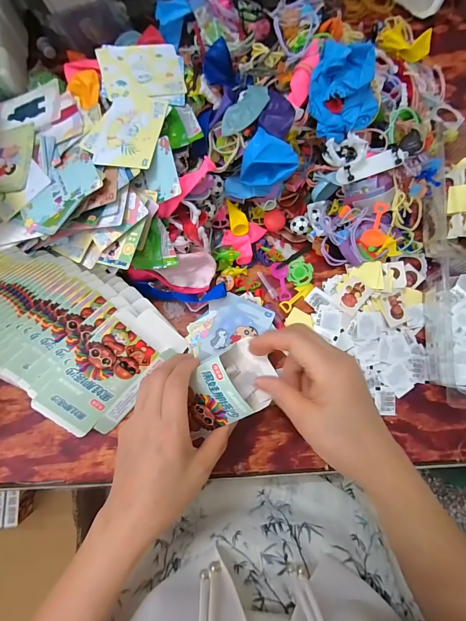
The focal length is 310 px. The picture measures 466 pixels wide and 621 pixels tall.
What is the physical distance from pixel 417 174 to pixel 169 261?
0.30 m

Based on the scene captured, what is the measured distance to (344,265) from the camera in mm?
385

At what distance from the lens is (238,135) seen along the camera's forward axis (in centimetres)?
32.9

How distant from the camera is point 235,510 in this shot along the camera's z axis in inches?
14.81

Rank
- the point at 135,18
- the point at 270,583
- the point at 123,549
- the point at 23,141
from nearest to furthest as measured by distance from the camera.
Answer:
the point at 123,549 < the point at 270,583 < the point at 23,141 < the point at 135,18

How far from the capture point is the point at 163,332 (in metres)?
0.35

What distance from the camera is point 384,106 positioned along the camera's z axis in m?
0.37

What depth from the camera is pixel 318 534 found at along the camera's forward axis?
1.093ft

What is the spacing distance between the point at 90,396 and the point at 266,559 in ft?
0.80

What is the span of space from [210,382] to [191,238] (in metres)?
0.15

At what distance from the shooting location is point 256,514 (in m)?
0.35

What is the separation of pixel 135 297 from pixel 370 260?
10.94 inches

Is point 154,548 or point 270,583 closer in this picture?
point 270,583

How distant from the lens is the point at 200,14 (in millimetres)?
341

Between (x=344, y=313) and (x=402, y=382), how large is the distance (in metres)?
0.10

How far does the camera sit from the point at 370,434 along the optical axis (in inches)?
9.17

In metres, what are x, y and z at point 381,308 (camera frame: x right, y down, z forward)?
(0.174, -0.003, 0.367)

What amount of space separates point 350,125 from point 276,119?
0.09m

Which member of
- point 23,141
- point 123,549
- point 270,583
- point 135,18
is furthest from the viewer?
point 135,18

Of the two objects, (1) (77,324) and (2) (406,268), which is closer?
(1) (77,324)

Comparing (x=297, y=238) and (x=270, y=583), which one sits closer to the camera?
(x=270, y=583)

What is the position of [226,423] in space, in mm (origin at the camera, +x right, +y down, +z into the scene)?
(-6, 110, 305)

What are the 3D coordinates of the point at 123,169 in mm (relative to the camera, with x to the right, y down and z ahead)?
(-110, -141, 314)
